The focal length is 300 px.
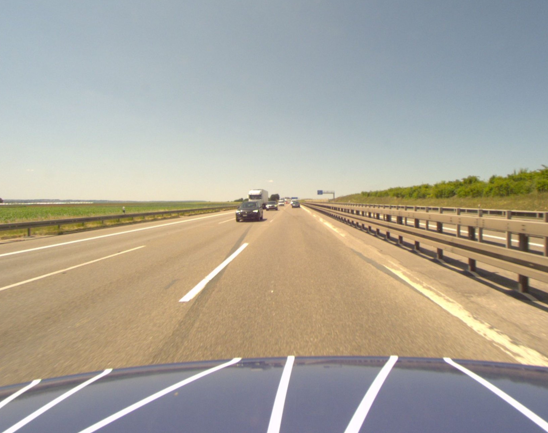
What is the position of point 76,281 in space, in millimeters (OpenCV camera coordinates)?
(-4378, 1427, 7134)

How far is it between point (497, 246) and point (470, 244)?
2.76ft

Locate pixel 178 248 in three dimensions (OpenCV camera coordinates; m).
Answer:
(-3.48, 1.16, 11.46)

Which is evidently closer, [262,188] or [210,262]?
[210,262]

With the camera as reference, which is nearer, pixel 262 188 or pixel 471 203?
pixel 471 203

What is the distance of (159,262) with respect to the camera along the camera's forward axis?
8889mm

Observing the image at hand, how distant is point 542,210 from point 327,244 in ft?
115

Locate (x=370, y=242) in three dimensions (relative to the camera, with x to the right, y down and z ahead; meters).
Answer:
(3.67, 0.97, 11.33)

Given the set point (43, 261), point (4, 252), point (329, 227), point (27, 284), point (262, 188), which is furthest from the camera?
point (262, 188)

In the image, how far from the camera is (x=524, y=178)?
138 ft

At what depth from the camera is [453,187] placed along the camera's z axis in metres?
57.4

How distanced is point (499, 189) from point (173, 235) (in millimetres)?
48096

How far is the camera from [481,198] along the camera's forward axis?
46.6 meters

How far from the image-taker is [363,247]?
10212 mm

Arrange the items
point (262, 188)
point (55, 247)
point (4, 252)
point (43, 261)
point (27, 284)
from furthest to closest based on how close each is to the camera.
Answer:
point (262, 188) → point (55, 247) → point (4, 252) → point (43, 261) → point (27, 284)

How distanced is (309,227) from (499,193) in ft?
135

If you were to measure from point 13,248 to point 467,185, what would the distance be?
60.8 meters

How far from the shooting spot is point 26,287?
6.73 meters

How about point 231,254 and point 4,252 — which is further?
point 4,252

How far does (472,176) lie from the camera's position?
54.9 metres

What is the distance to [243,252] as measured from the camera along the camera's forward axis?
10091 mm

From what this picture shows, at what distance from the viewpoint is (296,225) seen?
19426mm

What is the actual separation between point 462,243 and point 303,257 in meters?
6.07
